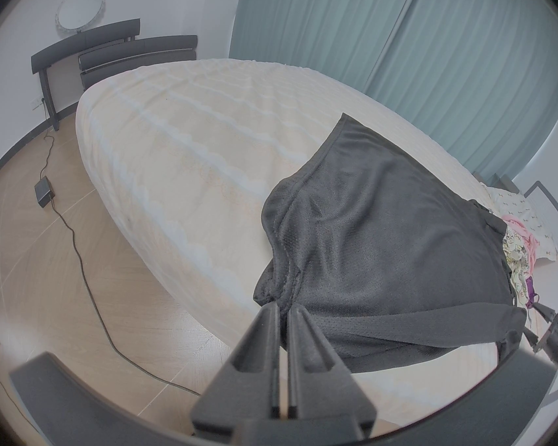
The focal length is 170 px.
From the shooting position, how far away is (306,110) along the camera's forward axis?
0.314 m

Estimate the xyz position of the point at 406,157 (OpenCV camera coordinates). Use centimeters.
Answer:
(24.7, -12.7, 26.8)

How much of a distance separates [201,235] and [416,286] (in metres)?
0.189

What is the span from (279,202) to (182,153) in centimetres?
11.6

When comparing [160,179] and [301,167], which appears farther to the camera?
[301,167]

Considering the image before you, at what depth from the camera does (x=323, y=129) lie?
27.0 centimetres

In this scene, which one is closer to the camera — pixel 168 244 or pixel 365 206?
pixel 168 244

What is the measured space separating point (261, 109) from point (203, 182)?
20.6 cm

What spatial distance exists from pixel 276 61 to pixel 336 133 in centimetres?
190.0

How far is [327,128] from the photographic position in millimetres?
281

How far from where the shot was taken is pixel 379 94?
1100mm

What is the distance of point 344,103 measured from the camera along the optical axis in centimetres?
47.6

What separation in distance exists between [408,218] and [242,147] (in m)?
0.212

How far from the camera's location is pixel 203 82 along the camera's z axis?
0.302 meters

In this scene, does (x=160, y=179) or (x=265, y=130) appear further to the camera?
(x=265, y=130)

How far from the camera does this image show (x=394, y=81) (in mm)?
963

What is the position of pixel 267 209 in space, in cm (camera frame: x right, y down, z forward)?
(-0.9, -1.1, 13.5)

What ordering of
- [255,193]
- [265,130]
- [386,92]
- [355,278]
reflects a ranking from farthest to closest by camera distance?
1. [386,92]
2. [265,130]
3. [255,193]
4. [355,278]

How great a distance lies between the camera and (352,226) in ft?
0.480

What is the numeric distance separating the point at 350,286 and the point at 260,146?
0.572 feet

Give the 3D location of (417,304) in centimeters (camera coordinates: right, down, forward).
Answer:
(12.1, 7.3, 11.5)

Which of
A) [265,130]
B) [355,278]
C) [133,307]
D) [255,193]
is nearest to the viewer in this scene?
[355,278]

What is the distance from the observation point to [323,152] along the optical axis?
21.1 centimetres
